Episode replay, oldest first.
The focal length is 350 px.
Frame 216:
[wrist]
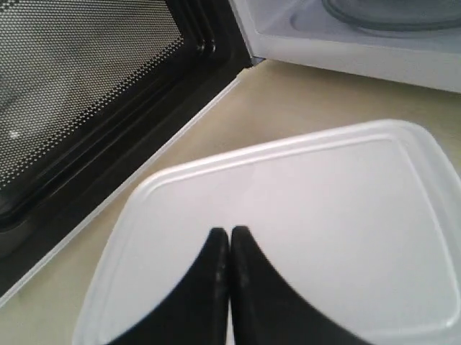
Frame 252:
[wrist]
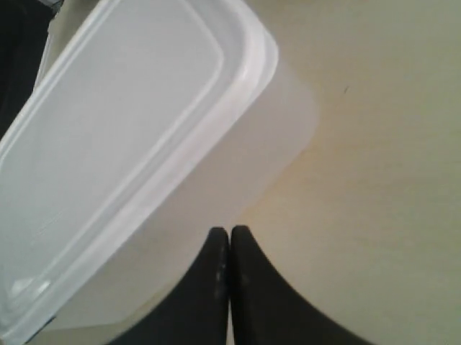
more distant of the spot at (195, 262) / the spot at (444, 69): The spot at (444, 69)
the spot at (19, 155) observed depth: 8.2 in
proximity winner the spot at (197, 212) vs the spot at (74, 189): The spot at (74, 189)
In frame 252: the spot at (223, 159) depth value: 7.9 in
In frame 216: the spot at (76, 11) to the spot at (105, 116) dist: 3.5 in
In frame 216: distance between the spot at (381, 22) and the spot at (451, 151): 4.8 in
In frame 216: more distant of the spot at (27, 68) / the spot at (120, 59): The spot at (120, 59)
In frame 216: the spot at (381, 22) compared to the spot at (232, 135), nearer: The spot at (381, 22)
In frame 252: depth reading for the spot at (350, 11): 7.1 in
